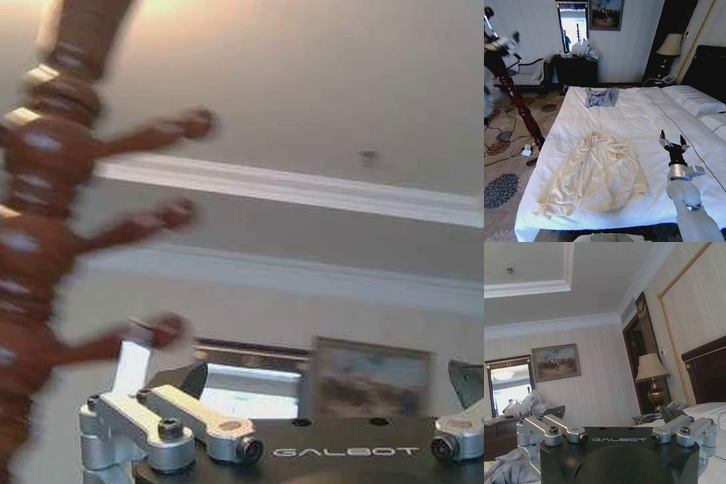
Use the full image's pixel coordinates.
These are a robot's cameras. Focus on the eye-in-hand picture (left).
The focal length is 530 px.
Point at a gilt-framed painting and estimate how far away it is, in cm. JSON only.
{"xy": [368, 381], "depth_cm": 347.2}
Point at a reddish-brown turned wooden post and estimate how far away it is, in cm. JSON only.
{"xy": [19, 257], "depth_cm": 41.1}
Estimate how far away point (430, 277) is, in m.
3.708
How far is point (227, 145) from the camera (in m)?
2.559
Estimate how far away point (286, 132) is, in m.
2.396
